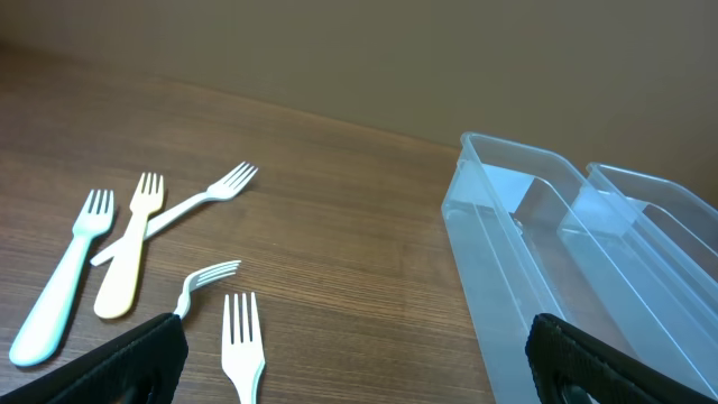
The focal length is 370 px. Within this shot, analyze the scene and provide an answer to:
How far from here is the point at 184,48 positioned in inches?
21.70

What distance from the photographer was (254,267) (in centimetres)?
30.8

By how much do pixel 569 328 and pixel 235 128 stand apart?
0.486 m

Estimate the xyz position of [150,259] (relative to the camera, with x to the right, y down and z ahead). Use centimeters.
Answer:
(-16.7, 4.5, 28.9)

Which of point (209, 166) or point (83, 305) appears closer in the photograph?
point (83, 305)

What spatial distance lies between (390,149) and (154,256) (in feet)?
1.189

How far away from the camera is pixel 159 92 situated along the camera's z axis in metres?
0.529

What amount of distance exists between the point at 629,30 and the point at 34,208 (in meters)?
0.733

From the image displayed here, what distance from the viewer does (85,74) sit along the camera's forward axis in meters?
0.517

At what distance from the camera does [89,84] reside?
49.9 cm

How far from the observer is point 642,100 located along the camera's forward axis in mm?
569

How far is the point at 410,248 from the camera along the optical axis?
0.379 meters

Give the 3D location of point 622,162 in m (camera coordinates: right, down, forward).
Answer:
(0.460, -0.072, 0.632)

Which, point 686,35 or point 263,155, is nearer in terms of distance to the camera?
point 263,155

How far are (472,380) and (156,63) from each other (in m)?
0.610

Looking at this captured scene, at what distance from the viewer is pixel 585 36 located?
51.9cm

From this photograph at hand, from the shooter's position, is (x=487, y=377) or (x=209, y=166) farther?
(x=209, y=166)

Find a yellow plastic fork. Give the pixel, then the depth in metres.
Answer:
[127, 258], 0.275 metres
